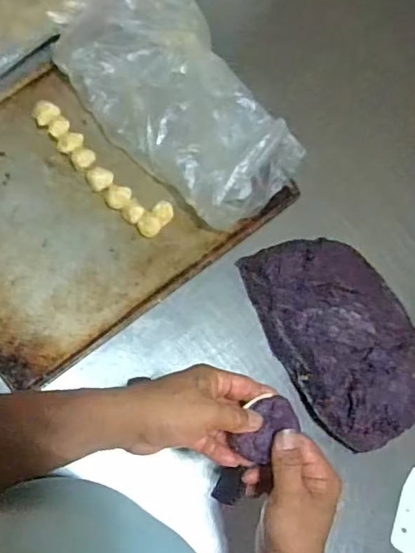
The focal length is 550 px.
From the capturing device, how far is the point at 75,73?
73.4cm

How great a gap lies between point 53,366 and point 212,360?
200mm

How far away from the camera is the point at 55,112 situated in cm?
72.8

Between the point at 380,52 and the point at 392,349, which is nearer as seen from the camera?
the point at 392,349

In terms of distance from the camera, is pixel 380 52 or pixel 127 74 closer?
pixel 127 74

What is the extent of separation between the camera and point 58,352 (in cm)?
65.0

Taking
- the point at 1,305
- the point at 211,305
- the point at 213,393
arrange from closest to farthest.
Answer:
the point at 213,393, the point at 1,305, the point at 211,305

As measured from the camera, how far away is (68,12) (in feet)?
2.48

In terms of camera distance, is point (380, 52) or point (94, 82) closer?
point (94, 82)

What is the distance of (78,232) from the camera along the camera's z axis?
713 millimetres

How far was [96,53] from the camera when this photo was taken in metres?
0.72

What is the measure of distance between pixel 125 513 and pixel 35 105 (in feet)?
1.79

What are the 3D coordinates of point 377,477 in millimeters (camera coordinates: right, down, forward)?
(215, 257, 706)

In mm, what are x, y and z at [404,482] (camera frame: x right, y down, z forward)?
(249, 264, 714)

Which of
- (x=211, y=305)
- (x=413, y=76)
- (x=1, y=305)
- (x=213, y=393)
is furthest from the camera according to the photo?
(x=413, y=76)

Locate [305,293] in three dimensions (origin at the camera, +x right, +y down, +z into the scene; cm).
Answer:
(11.1, 2.7, 69.3)

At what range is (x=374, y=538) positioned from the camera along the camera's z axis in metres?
0.69

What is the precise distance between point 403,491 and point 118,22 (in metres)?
0.66

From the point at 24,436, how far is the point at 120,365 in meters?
0.28

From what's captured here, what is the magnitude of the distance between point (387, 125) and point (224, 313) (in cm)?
43.3

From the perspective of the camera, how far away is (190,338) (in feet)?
2.30

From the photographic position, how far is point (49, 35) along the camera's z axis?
0.76 m

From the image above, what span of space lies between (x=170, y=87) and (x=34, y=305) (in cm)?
30.4
